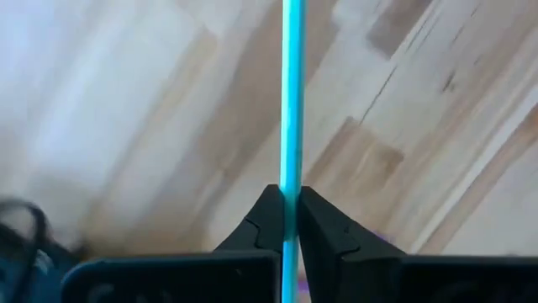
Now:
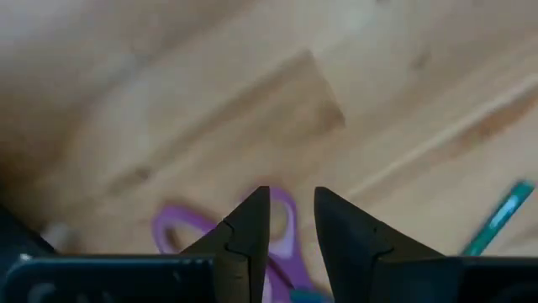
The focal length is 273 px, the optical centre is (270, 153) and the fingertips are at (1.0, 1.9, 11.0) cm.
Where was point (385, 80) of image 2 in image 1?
[423, 112]
